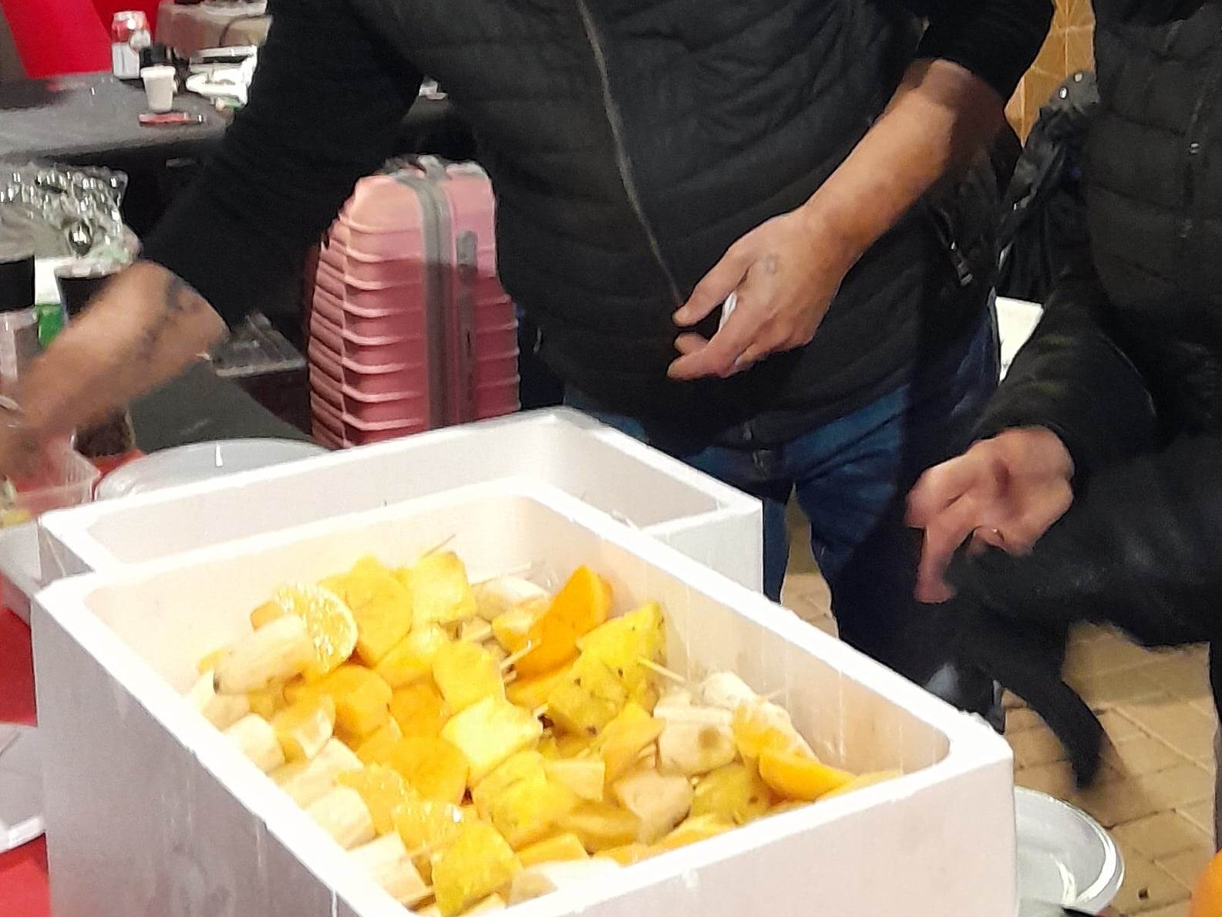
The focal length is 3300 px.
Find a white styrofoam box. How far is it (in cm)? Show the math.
Pixel: (413, 475)
Endpoints: (45, 524), (752, 496)
Span in the image = sqrt((752 - 45)**2 + (524 - 496)**2) = 708 px
True span ~ 51.5 cm
Distance = focal length * true span / span in the image = 3300 * 51.5 / 708 = 240.0 cm
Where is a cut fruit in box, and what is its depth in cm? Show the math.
Pixel: (500, 734)
Endpoints: (196, 685), (890, 777)
Span in the image = sqrt((890 - 196)**2 + (777 - 685)**2) = 700 px
True span ~ 44.8 cm
Distance = focal length * true span / span in the image = 3300 * 44.8 / 700 = 211.2 cm
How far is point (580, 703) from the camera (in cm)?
213.2
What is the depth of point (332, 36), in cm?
288.7
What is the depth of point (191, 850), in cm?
202.6
